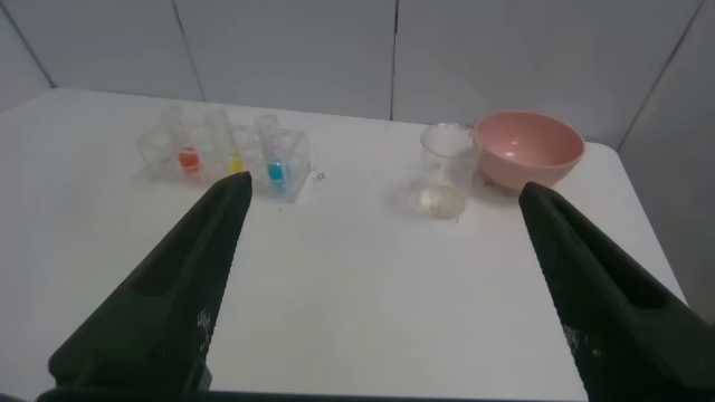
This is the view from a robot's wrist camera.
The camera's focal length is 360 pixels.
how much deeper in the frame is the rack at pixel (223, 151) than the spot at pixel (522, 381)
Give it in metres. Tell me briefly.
Around 0.216 m deeper.
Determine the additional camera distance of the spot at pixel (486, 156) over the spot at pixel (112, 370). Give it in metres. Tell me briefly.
0.437 m.
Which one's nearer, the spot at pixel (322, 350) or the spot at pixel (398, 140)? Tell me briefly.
The spot at pixel (322, 350) sits closer.
